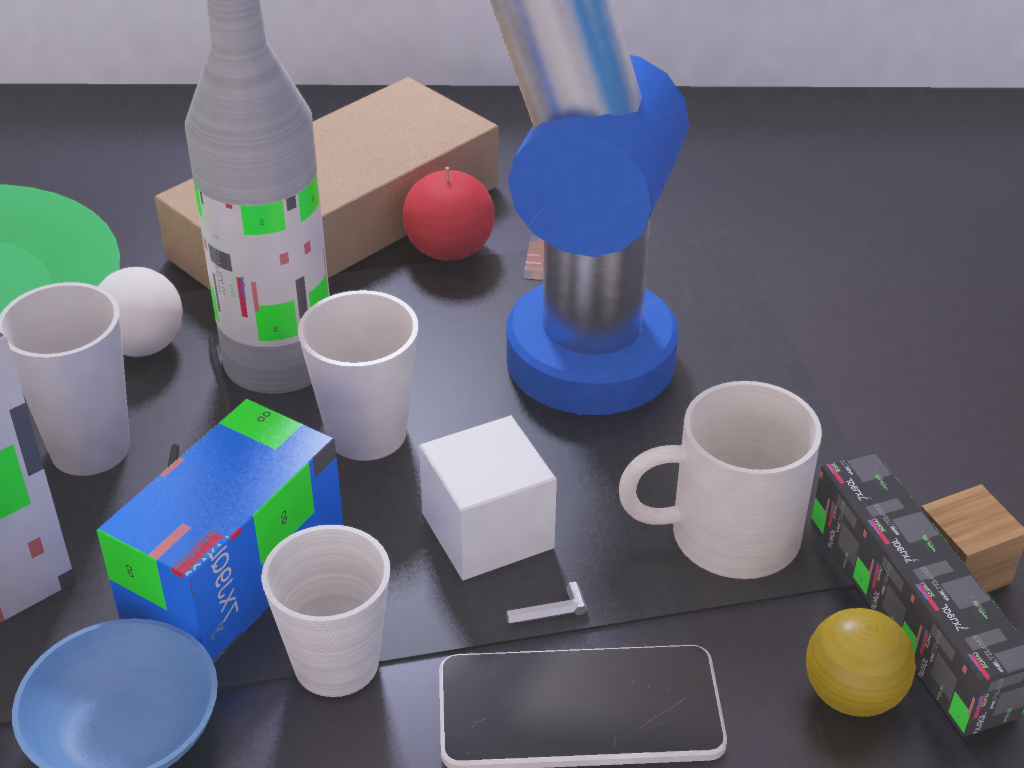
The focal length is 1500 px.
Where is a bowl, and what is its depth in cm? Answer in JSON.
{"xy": [116, 697], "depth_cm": 80.7}
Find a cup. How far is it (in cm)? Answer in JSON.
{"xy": [364, 389], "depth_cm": 90.1}
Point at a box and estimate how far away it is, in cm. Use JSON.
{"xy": [220, 524], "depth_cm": 80.4}
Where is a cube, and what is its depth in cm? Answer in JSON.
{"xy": [979, 534], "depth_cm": 84.7}
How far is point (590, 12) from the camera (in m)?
0.837
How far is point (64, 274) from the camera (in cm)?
108.4
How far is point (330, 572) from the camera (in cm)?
82.0
